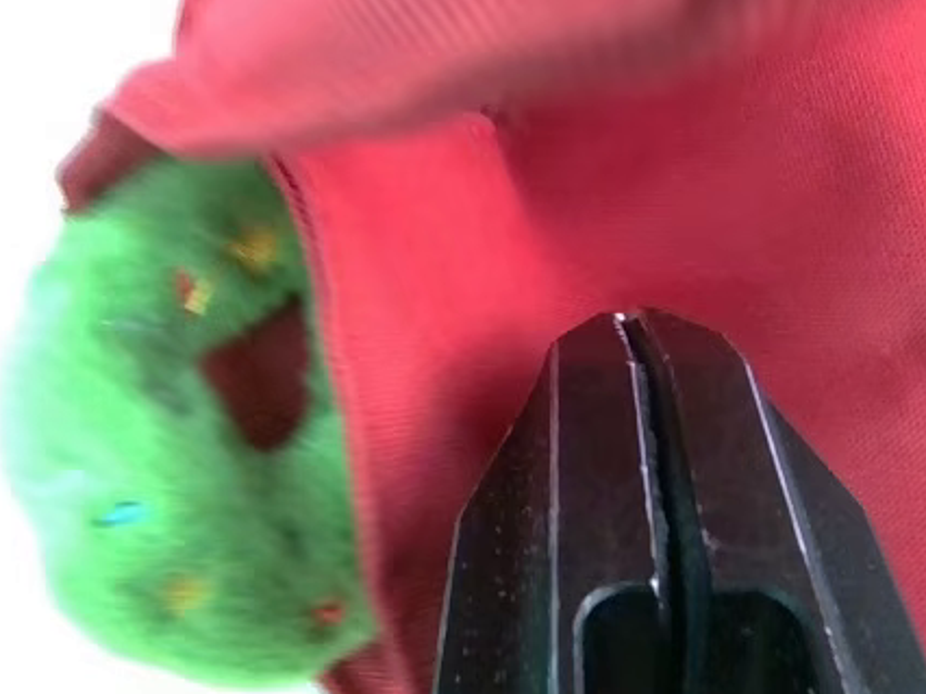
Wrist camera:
Q1. How wide is the green plush charm, so I know how far to open the claw (m)? Answer in a sentence.
A1. To grasp the green plush charm, the gripper must open about 0.034m.

Q2. Can you estimate how long the green plush charm is (m)? Answer in a sentence.
A2. The overall length of the green plush charm works out to 0.054m.

Q3. What is the distance between the camera and the green plush charm (m)? Tell me briefly.
A3. The scene depth at the green plush charm is 0.082m.

